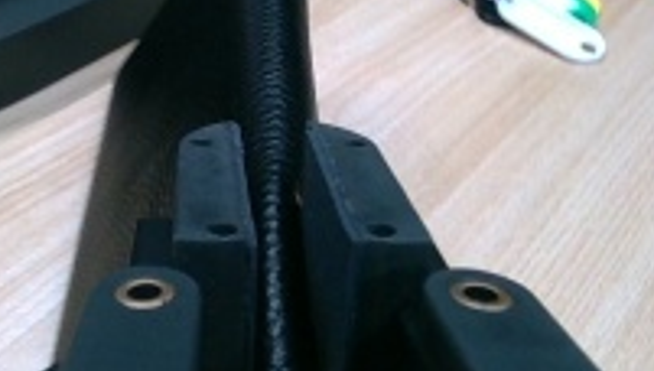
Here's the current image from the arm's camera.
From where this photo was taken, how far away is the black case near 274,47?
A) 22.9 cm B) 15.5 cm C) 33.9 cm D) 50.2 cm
B
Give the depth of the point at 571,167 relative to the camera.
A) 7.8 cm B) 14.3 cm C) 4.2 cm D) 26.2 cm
D
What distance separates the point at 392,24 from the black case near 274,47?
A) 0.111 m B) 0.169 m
B
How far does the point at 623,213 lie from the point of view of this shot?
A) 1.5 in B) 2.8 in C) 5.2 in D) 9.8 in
D
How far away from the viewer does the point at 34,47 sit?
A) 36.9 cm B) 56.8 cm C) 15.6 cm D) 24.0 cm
D
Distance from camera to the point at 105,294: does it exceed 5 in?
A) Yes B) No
B
